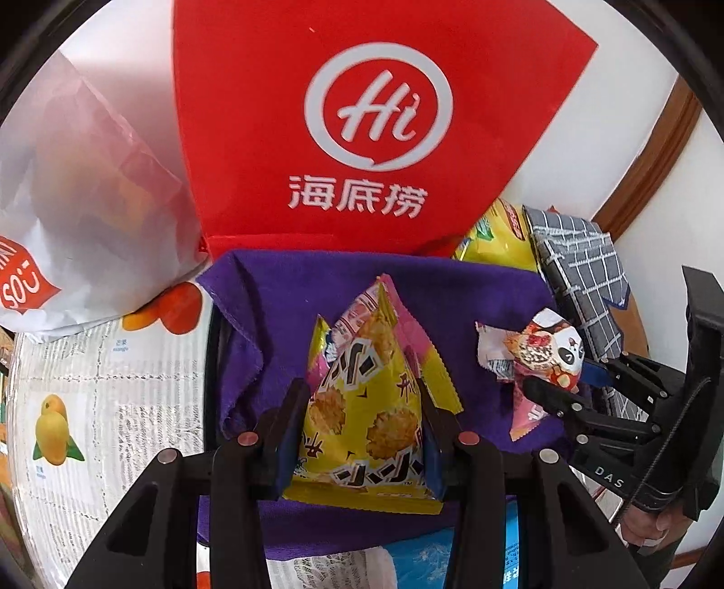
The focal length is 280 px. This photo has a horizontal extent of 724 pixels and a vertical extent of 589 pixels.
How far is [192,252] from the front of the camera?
208mm

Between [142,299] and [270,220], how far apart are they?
13.0cm

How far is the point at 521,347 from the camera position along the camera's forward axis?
0.15 m

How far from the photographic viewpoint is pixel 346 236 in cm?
21.0

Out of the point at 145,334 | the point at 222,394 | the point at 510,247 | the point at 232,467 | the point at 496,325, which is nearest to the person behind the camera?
the point at 232,467

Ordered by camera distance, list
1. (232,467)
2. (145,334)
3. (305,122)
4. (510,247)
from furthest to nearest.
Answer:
(510,247), (145,334), (305,122), (232,467)

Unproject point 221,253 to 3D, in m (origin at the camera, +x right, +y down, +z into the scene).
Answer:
(-0.106, -0.048, 0.196)

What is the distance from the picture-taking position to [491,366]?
218mm

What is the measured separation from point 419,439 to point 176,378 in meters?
0.18

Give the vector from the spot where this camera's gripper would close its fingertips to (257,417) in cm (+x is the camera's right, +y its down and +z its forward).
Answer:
(-6.8, 3.6, 4.3)

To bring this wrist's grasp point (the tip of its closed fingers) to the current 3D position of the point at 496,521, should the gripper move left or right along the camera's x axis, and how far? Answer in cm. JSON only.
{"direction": "right", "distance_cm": 3.1}

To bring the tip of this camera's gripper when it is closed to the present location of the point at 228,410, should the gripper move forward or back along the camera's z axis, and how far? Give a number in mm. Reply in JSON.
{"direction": "forward", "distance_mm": 21}

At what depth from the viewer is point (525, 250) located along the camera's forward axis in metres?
0.29

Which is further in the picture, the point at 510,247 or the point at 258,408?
the point at 510,247

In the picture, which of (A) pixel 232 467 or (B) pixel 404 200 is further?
(B) pixel 404 200

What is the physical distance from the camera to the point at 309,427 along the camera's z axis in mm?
89

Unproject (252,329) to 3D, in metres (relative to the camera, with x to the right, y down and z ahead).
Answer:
(-0.075, 0.010, 0.190)

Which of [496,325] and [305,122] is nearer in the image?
[305,122]

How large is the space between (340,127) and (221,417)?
0.18m

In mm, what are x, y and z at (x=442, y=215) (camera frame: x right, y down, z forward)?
(67, -78, 202)

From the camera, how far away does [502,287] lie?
0.27m

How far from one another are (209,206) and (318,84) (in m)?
0.11

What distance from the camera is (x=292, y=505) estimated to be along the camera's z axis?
148 mm

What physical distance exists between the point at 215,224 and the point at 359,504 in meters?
0.19

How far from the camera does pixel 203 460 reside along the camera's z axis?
0.226ft

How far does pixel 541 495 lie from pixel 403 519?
5.08 inches

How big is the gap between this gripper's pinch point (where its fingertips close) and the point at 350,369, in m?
0.04
